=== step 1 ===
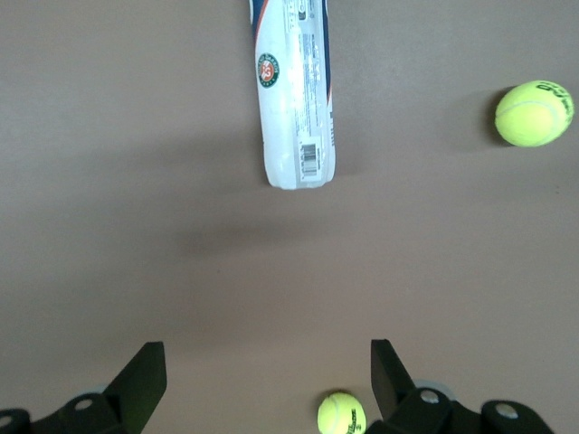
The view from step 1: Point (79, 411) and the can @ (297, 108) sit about 28.9 cm from each other.
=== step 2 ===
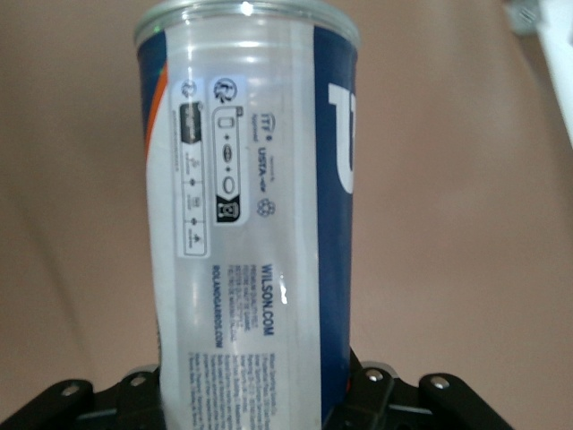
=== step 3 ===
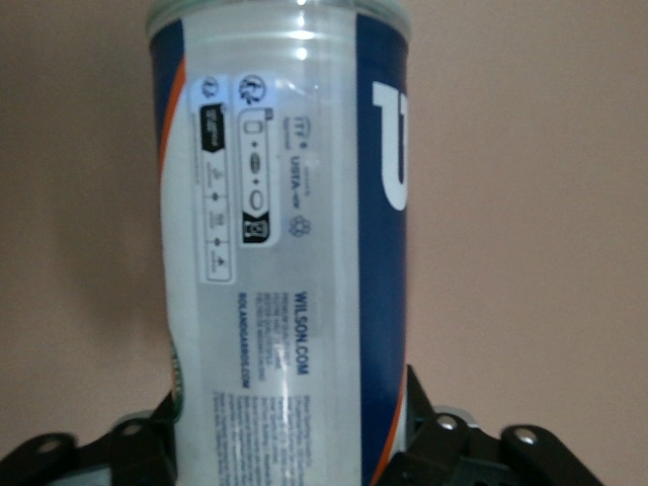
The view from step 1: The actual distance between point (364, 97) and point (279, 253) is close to 21.4 cm.
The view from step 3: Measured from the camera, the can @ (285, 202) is 8.7 cm away.
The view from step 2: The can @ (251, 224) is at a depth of 8.4 cm.
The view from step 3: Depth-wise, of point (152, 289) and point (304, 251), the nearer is point (304, 251).
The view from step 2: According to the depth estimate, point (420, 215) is 31.9 cm from the camera.
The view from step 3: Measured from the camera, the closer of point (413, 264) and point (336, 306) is point (336, 306).
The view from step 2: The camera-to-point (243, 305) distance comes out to 8.6 cm.
